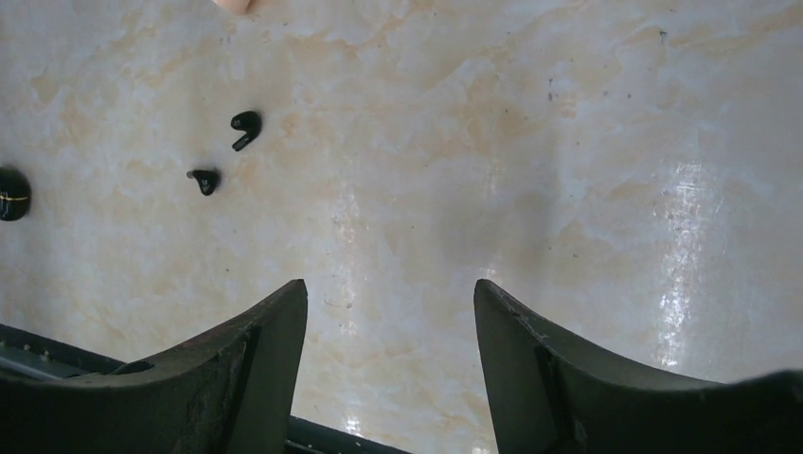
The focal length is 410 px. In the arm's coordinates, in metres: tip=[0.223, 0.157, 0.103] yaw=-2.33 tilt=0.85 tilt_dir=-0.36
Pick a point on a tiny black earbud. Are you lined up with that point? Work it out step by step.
Tiny black earbud: at (246, 122)
Spot straight below the gripper: (457, 250)
Offset right in the picture ~ -0.139 m
Offset up in the picture ~ 0.076 m
Picture right, in the arm's axes = (cos(yaw), sin(yaw)) = (cos(-2.33), sin(-2.33)) = (-0.688, -0.725)
Picture up, in the arm's axes = (-sin(yaw), cos(yaw)) = (0.725, -0.688)
Move = offset right * picture right + offset up * picture up = -0.139 * (-0.688, -0.725) + 0.076 * (0.725, -0.688) = (0.151, 0.048) m
New position = tip + move = (0.223, 0.157) + (0.151, 0.048) = (0.374, 0.205) m
Distance to move = sqrt(0.151**2 + 0.048**2) = 0.158 m
Lined up (within 0.02 m)? 0.158 >= 0.02, so no
